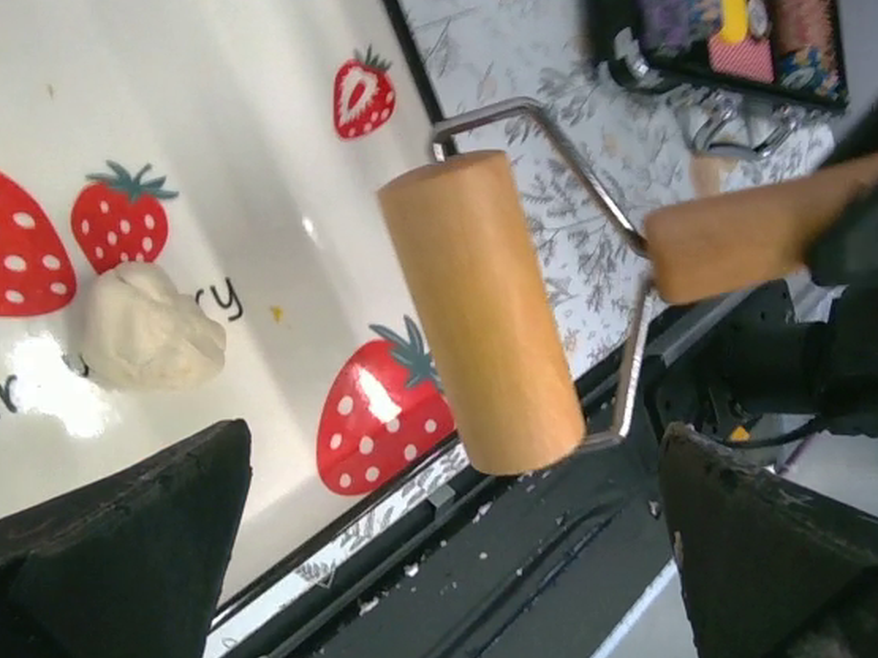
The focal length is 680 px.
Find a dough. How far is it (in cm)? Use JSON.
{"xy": [154, 344], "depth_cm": 21.8}
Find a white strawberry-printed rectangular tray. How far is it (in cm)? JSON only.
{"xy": [60, 121], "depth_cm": 23.1}
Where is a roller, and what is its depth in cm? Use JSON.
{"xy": [722, 244], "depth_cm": 18.5}
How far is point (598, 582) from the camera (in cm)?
39.4
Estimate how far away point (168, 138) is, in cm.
25.3
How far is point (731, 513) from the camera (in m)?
0.11
